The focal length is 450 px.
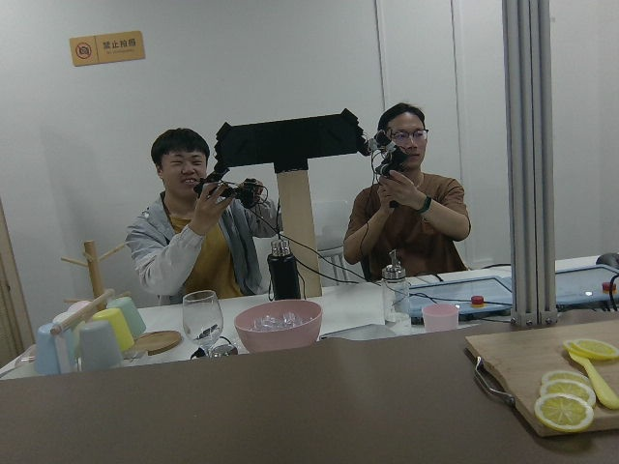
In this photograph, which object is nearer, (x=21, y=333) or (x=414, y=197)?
(x=414, y=197)

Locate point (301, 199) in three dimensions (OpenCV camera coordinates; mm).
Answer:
(-26, -105, 1345)

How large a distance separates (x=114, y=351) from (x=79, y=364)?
0.07 m

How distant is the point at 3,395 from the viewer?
735 mm

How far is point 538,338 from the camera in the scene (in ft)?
2.22

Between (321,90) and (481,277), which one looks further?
(321,90)

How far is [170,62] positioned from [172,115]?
0.954ft

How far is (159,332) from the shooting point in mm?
1228

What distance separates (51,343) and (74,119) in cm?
208.5

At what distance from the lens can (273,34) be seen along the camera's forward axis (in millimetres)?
2534

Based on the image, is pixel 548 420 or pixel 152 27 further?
pixel 152 27

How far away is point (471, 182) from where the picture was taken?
2.70 m

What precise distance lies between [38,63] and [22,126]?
1.185 feet

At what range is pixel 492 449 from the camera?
0.48 m

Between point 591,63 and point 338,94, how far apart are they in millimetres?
1461

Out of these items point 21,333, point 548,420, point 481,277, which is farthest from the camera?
point 21,333

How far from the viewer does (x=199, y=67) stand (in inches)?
99.96

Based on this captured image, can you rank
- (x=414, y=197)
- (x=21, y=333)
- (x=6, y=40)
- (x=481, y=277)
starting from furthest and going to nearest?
1. (x=6, y=40)
2. (x=21, y=333)
3. (x=414, y=197)
4. (x=481, y=277)

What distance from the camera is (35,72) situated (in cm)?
249.8

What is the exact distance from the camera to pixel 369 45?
257.2cm

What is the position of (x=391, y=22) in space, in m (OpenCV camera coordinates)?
(0.461, -1.204, 2.553)

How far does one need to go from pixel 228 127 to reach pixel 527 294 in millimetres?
918

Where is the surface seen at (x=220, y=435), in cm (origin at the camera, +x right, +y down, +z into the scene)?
(-11.2, 25.0, 55.9)
